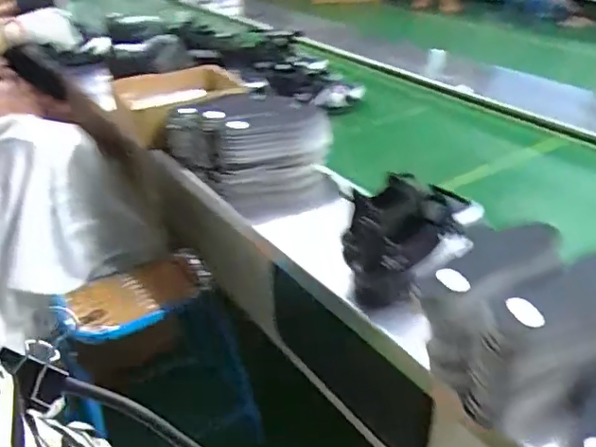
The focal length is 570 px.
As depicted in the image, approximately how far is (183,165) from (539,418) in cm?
79.6

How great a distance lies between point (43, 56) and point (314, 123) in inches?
38.53

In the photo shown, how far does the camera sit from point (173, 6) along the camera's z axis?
2.235 meters

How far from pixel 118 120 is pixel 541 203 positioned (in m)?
0.921

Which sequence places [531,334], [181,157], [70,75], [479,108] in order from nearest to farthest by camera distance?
[531,334]
[181,157]
[479,108]
[70,75]

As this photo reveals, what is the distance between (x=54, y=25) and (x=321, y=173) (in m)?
0.983

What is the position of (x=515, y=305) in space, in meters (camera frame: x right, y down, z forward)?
(0.219, 0.082, 0.572)

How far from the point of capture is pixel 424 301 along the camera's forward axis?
61.5cm

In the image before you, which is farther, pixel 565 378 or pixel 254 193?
pixel 254 193

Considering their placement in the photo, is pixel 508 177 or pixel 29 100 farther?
pixel 29 100

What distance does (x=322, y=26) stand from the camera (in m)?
2.107

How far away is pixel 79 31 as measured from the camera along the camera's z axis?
164.2 centimetres

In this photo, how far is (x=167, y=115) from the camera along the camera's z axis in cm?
112.3

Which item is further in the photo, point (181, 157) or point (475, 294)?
point (181, 157)

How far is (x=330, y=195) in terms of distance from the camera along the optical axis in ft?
3.440

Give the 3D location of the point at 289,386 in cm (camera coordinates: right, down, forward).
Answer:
(-2.2, 39.0, 135.7)

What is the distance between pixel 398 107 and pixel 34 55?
1.058 m

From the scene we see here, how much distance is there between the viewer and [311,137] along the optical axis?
105.4 centimetres

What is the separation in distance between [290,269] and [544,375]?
1.343 ft

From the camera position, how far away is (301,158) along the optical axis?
3.414 feet

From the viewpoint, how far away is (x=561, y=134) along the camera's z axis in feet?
4.082

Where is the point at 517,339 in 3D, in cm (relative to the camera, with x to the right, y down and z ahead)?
(21.7, 11.5, 56.3)

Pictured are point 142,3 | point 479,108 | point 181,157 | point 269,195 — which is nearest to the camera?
point 269,195
